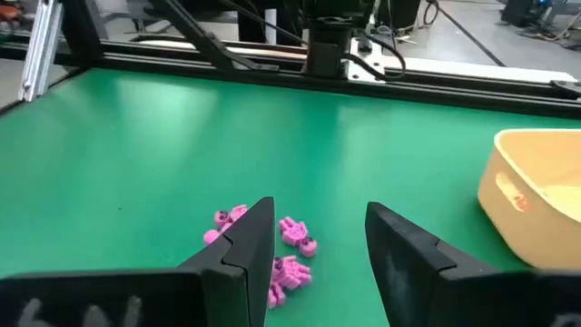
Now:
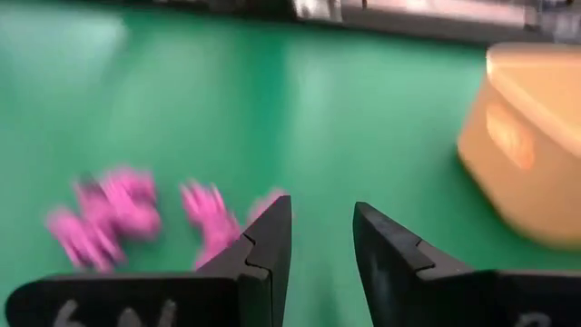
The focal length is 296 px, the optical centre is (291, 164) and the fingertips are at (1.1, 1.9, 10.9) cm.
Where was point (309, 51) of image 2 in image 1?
[358, 111]
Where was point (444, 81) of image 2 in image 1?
[471, 137]
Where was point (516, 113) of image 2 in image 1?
[515, 173]
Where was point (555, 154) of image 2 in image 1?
[542, 205]
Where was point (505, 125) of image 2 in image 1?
[508, 180]
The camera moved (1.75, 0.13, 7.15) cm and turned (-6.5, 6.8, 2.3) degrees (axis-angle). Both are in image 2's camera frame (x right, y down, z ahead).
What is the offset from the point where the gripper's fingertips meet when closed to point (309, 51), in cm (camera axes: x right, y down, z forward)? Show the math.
Same point in image 1: (358, 111)
Lens distortion: small
With the camera's turn undone = (358, 111) rotated by (6.5, -6.8, -2.3) degrees = (320, 75)
Shift in y = 75 - 51 = 24 px
Pixels from centre = 75 - 164 = -89 px
Depth = (focal length * move down - pixels from centre * move ahead) / shift = (296 * 0.13 - (-89) * 7.15) / 24 = (38.48 - (-636.35)) / 24 = 674.83 / 24 = 28.1 cm
Right of the camera = (x - centre x) * depth / focal length = (309 - 291) * 28.1 / 296 = 1.7 cm
Down from the camera = (y - centre y) * depth / focal length = (51 - 164) * 28.1 / 296 = -10.7 cm
From the fingertips = (right, down, depth) - fingertips = (1.7, -10.7, 28.1) - (1.1, 1.9, 10.9) = (0.6, -12.6, 17.2) cm
Is that point where the fingertips would close? no
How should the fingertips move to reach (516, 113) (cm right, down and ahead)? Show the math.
Same point in image 1: (515, 173)
Lens distortion: small
With the camera's turn undone = (515, 173) rotated by (6.5, -6.8, -2.3) degrees = (464, 132)
Shift in x = 464 - 516 = -52 px
Pixels from centre = 464 - 291 = 173 px
Depth = (focal length * move right - pixels from centre * move ahead) / shift = (296 * 1.75 - 173 * 7.15) / (-52) = (518 - 1236.95) / (-52) = -718.95 / (-52) = 13.8 cm
Right of the camera = (x - centre x) * depth / focal length = (516 - 291) * 13.8 / 296 = 10.5 cm
Down from the camera = (y - centre y) * depth / focal length = (113 - 164) * 13.8 / 296 = -2.4 cm
From the fingertips = (right, down, depth) - fingertips = (10.5, -2.4, 13.8) - (1.1, 1.9, 10.9) = (9.4, -4.3, 2.9) cm
Is that point where the fingertips would close? no
